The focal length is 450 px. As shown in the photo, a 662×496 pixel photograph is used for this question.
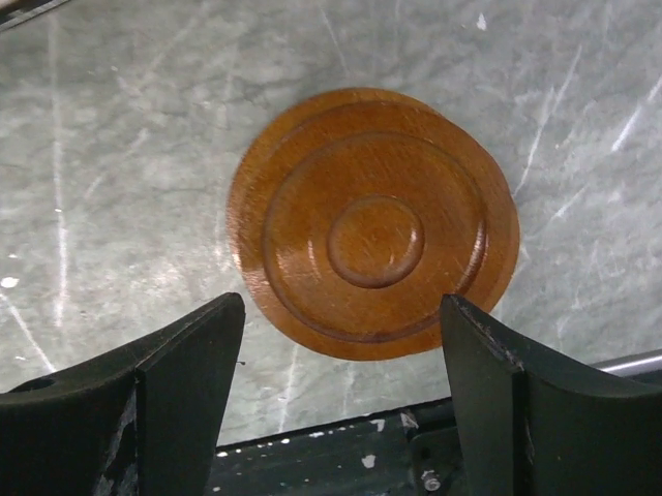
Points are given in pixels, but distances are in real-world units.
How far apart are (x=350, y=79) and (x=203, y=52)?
6.7 centimetres

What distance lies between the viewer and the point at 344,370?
271 millimetres

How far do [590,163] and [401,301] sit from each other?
133 millimetres

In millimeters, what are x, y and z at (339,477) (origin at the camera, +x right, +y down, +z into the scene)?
(6, 154, 301)

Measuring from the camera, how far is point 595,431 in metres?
0.052

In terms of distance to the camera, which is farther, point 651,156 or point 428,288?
point 651,156

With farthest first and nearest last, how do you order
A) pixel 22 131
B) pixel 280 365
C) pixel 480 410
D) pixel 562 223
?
1. pixel 280 365
2. pixel 562 223
3. pixel 22 131
4. pixel 480 410

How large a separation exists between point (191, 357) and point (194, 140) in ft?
0.451

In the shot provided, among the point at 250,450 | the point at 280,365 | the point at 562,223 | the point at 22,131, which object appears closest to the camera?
the point at 22,131

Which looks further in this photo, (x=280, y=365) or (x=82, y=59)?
(x=280, y=365)

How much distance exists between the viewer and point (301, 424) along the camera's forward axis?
0.284 metres

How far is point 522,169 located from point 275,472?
242 millimetres

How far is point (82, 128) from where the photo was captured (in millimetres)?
213

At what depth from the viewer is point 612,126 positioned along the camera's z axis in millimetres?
224

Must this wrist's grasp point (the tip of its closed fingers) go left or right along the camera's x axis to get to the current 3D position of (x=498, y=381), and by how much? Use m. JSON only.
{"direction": "right", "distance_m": 0.030}

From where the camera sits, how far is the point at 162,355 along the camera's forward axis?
93 millimetres

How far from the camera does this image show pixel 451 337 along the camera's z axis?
0.128 m

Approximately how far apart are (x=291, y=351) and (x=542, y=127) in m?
0.184

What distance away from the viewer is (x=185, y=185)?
22.5 cm

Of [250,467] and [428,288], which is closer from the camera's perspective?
[428,288]

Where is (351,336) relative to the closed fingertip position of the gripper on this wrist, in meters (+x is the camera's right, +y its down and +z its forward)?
(0.006, 0.021, 0.047)

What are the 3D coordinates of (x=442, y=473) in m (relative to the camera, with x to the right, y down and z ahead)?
(0.074, 0.151, 0.295)

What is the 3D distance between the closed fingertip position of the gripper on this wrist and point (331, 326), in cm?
4.7

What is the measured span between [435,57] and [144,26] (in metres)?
0.131

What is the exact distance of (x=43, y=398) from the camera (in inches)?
2.64

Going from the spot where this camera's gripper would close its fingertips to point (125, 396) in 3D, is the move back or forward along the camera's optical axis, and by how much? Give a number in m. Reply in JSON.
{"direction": "back", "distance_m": 0.071}

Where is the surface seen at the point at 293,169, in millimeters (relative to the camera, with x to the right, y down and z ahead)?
(-14, -30, 173)
